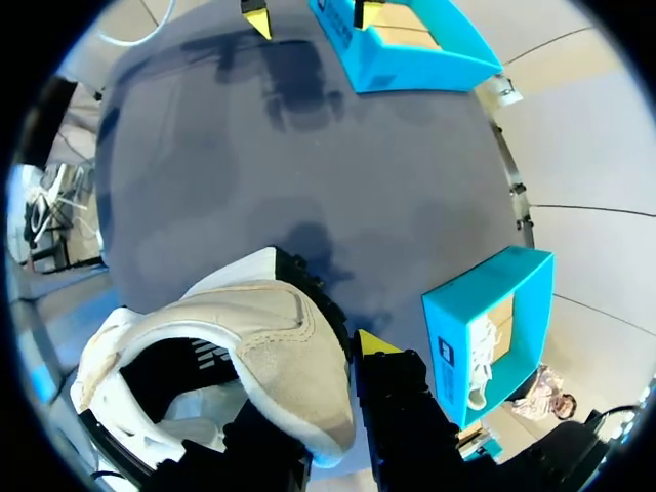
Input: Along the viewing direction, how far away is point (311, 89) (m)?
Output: about 0.306 m
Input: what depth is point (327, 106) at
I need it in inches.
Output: about 12.5 in
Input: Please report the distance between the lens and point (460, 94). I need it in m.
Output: about 0.355 m
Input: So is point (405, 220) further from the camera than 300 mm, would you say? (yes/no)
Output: yes
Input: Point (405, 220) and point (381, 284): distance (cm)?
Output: about 12.1 cm
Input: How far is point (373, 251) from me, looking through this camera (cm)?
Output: about 36.9 cm
